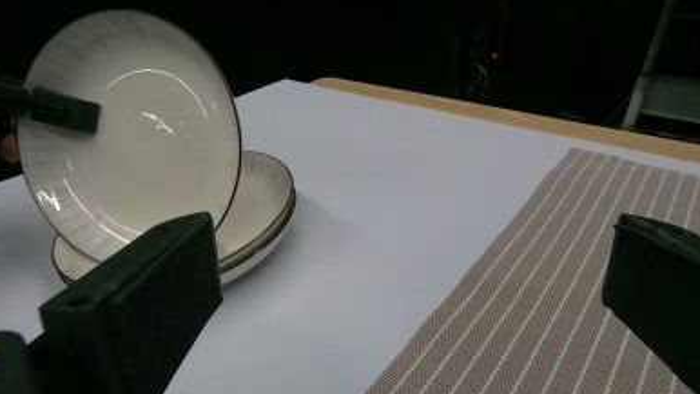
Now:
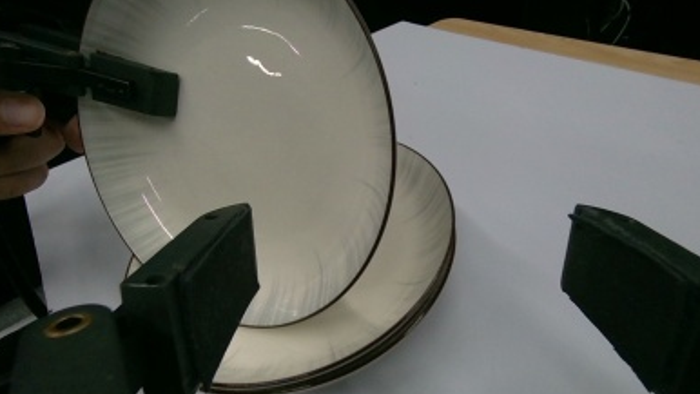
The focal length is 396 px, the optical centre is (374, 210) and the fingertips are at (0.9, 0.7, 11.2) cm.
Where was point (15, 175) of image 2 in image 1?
out of view
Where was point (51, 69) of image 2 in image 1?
[2, 98]
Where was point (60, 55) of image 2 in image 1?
[10, 88]
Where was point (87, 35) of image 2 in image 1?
[31, 77]
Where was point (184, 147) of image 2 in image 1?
[100, 156]
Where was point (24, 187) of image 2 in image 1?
out of view
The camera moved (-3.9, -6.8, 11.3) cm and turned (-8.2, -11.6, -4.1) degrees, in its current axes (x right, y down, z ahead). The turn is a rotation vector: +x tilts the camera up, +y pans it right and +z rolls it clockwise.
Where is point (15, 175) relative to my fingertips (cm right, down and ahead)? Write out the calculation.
Match in image 1: out of view, so can't triangulate
Depth by eye ≈ 23.6 cm
Right of the camera ≈ -21.7 cm
Down from the camera ≈ -2.1 cm
From the fingertips = (right, down, depth) - fingertips = (-21.7, -2.1, 23.6) - (0.9, 0.7, 11.2) = (-22.6, -2.8, 12.4) cm
Would closing now pinch that exact spot? no
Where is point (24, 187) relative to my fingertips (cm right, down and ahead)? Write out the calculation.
Match in image 1: out of view, so can't triangulate
Depth by eye ≈ 24.1 cm
Right of the camera ≈ -21.6 cm
Down from the camera ≈ -1.4 cm
From the fingertips = (right, down, depth) - fingertips = (-21.6, -1.4, 24.1) - (0.9, 0.7, 11.2) = (-22.5, -2.1, 12.9) cm
Would closing now pinch that exact spot? no
